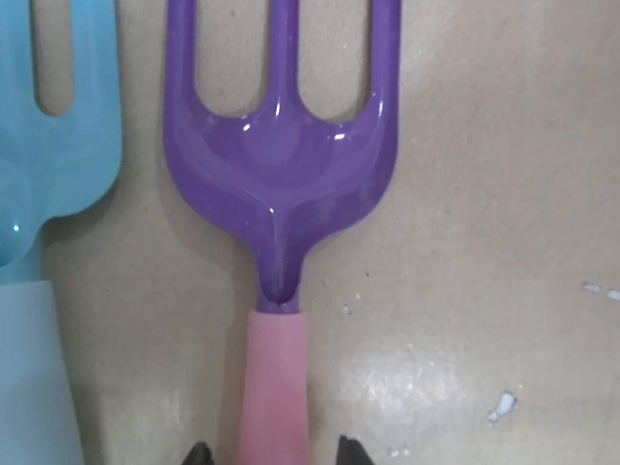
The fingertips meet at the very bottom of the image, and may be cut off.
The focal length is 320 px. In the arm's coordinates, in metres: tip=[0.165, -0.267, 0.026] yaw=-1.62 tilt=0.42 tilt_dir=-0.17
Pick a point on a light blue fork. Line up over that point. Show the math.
Light blue fork: pixel (0, 173)
Spot straight below the gripper: (280, 459)
Offset right in the image: about -0.080 m
Offset up in the image: about 0.078 m
Image right, in the arm's axes = (cos(yaw), sin(yaw)) = (cos(-1.62), sin(-1.62)) = (-0.049, -0.999)
Image up, in the arm's axes = (-sin(yaw), cos(yaw)) = (0.999, -0.049)
Move = offset right * image right + offset up * image up = -0.080 * (-0.049, -0.999) + 0.078 * (0.999, -0.049) = (0.082, 0.076) m
New position = tip + move = (0.165, -0.267) + (0.082, 0.076) = (0.247, -0.191) m
Distance to move = sqrt(0.082^2 + 0.076^2) = 0.112 m
Lined up before moving (within 0.02 m)? 0.112 >= 0.02, so no
